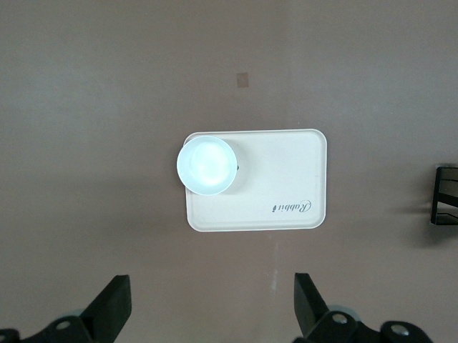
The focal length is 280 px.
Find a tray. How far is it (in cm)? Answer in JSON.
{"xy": [286, 171], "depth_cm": 60.4}
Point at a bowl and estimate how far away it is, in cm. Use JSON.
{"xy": [206, 165], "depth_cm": 58.2}
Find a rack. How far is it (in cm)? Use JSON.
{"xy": [445, 204], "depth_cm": 61.1}
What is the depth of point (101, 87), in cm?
57.8
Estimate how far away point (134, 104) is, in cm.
58.3
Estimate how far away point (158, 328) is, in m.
0.657
